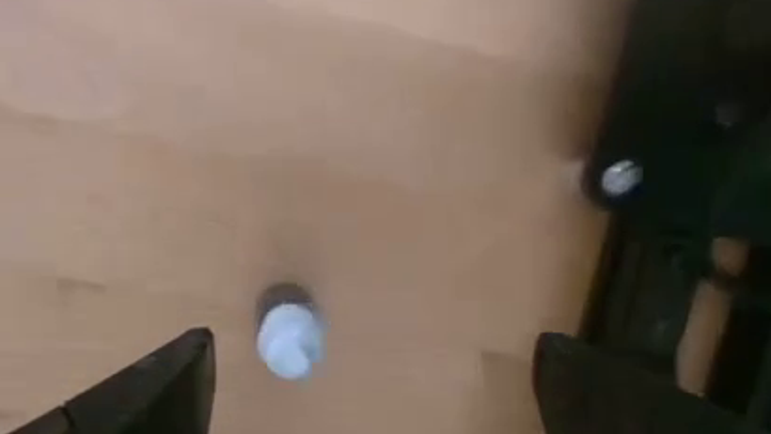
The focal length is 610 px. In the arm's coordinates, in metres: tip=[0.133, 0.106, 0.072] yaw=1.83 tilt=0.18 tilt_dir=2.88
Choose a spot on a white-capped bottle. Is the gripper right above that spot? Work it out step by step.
White-capped bottle: pixel (286, 333)
Going straight down, the gripper lands at: (330, 244)
Offset right in the image ≈ -0.016 m
Offset up in the image ≈ -0.017 m
Image right, in the arm's axes = (cos(yaw), sin(yaw)) = (cos(1.83), sin(1.83)) = (-0.256, 0.967)
Image up, in the arm's axes = (-sin(yaw), cos(yaw)) = (-0.967, -0.256)
Move = offset right × image right + offset up × image up = -0.016 × (-0.256, 0.967) + (-0.017) × (-0.967, -0.256) = (0.021, -0.011) m
Goal = tip + move = (0.133, 0.106) + (0.021, -0.011) = (0.154, 0.095) m
Distance to move = √(0.021² + (-0.011)²) = 0.024 m
Lined up (within 0.02 m)? 0.024 ≥ 0.02, so no
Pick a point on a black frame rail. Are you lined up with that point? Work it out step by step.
Black frame rail: pixel (666, 269)
Going straight down, the gripper lands at: (330, 244)
Offset right in the image ≈ 0.106 m
Offset up in the image ≈ -0.005 m
Image right, in the arm's axes = (cos(yaw), sin(yaw)) = (cos(1.83), sin(1.83)) = (-0.256, 0.967)
Image up, in the arm's axes = (-sin(yaw), cos(yaw)) = (-0.967, -0.256)
Move = offset right × image right + offset up × image up = 0.106 × (-0.256, 0.967) + (-0.005) × (-0.967, -0.256) = (-0.022, 0.104) m
Goal = tip + move = (0.133, 0.106) + (-0.022, 0.104) = (0.111, 0.210) m
Distance to move = √((-0.022)² + 0.104²) = 0.106 m
Lined up (within 0.02 m)? 0.106 ≥ 0.02, so no
